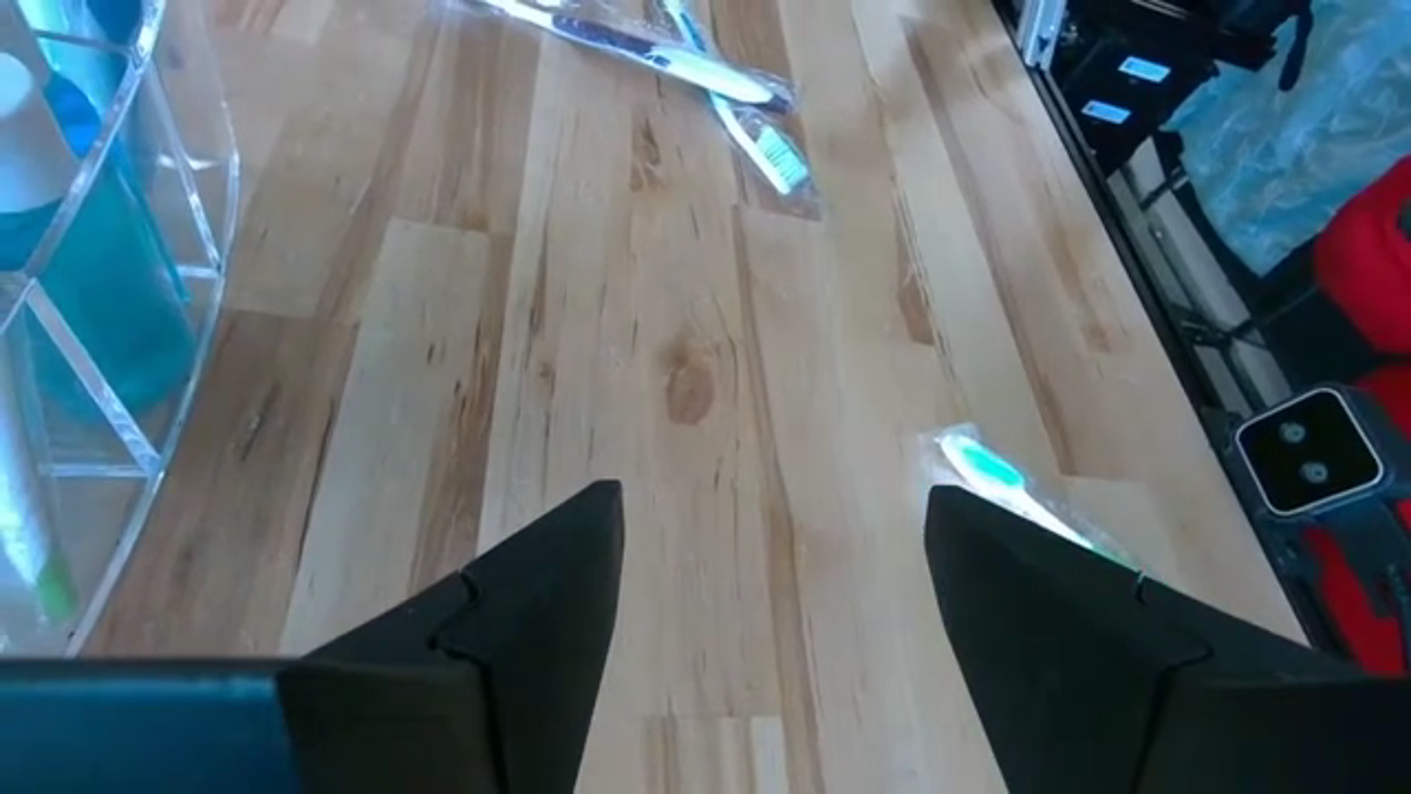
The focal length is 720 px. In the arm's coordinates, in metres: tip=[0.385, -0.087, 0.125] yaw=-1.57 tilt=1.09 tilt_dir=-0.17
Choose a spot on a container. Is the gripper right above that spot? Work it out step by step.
Container: pixel (89, 287)
Where the gripper would land: (623, 729)
Offset right in the image ≈ -0.140 m
Offset up in the image ≈ 0.066 m
Image right, in the arm's axes = (cos(yaw), sin(yaw)) = (cos(-1.57), sin(-1.57)) = (0.001, -1.000)
Image up, in the arm's axes = (-sin(yaw), cos(yaw)) = (1.000, 0.001)
Move = offset right × image right + offset up × image up = -0.140 × (0.001, -1.000) + 0.066 × (1.000, 0.001) = (0.066, 0.140) m
Goal = tip + move = (0.385, -0.087) + (0.066, 0.140) = (0.451, 0.053) m
Length of the move = √(0.066² + 0.140²) = 0.155 m
Lined up (within 0.02 m)? 0.155 ≥ 0.02, so no
